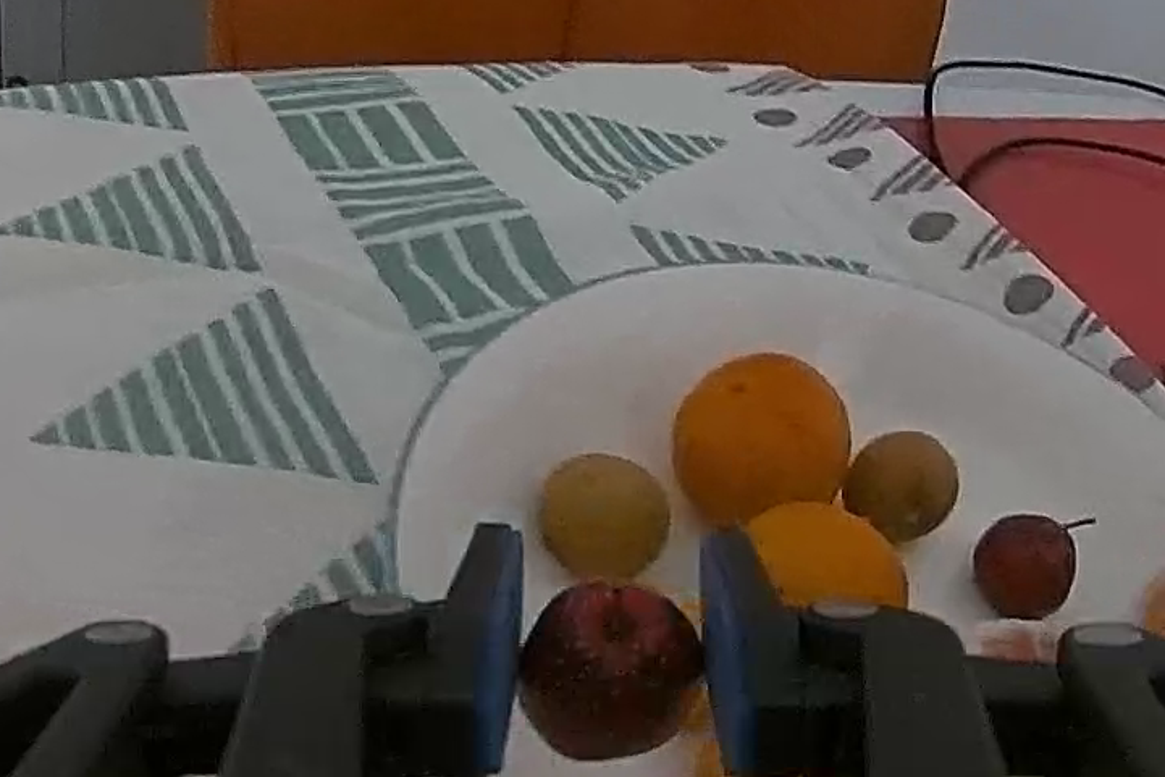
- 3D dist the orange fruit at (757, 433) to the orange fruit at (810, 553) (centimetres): 3.6
